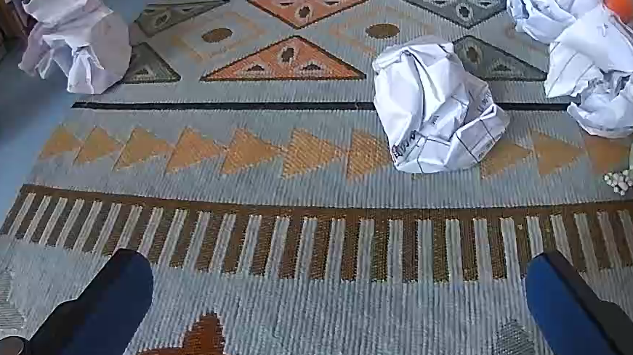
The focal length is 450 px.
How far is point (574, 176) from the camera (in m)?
0.171
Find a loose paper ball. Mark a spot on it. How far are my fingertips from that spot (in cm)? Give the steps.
Where the fingertips would meet: pixel (334, 239), depth: about 13.1 cm
Loose paper ball: pixel (436, 109), depth: about 17.0 cm
Ahead = object depth - fingertip depth = 17.0 - 13.1 = 3.9 cm
Right of the fingertips: about 4.0 cm
Down from the fingertips: about -4.0 cm
Total distance = sqrt(ahead^2 + right^2 + down^2) = sqrt(3.9^2 + 4.0^2 + (-4.0)^2) = 6.9 cm
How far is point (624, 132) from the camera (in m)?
0.180
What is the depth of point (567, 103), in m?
0.204
